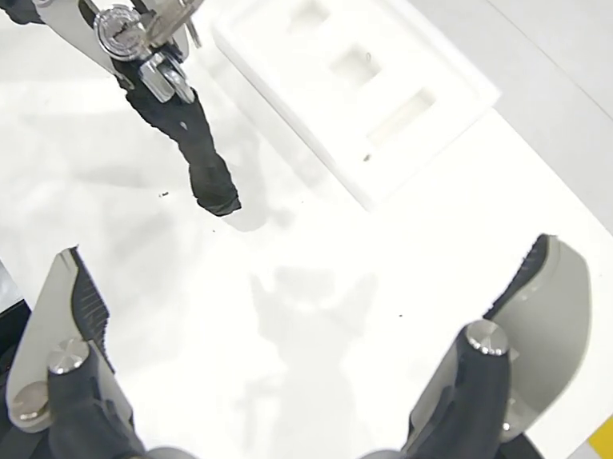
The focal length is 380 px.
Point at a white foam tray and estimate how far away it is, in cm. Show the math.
Pixel: (350, 64)
Endpoints: (288, 122), (414, 8)
Size in the image = sqrt((414 - 288)^2 + (122 - 8)^2) = 170 px
True size: about 21.3 cm
Distance from the camera = focal length * true size / size in the image = 380 * 21.3 / 170 = 47.6 cm
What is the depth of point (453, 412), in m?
0.071
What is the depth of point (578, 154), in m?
1.076
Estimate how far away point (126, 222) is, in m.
0.466
